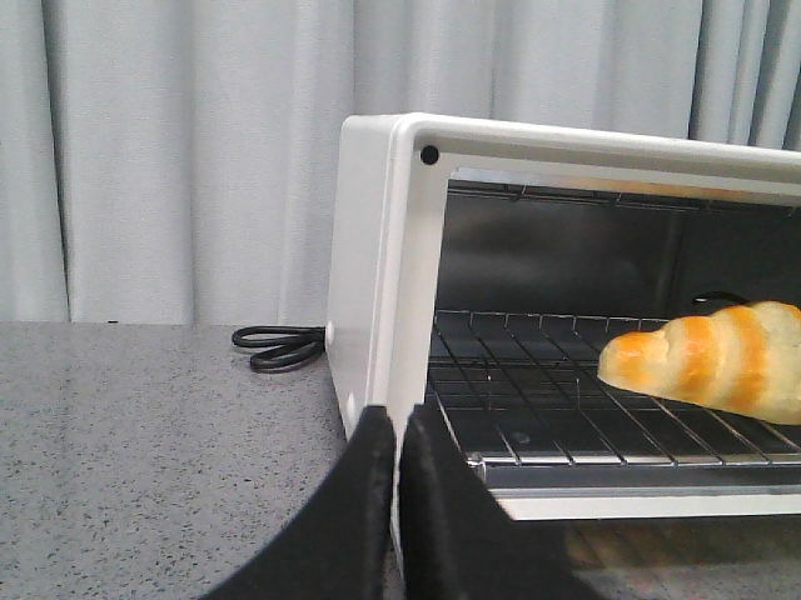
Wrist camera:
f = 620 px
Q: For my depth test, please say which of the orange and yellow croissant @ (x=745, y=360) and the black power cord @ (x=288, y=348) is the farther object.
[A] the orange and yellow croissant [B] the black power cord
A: B
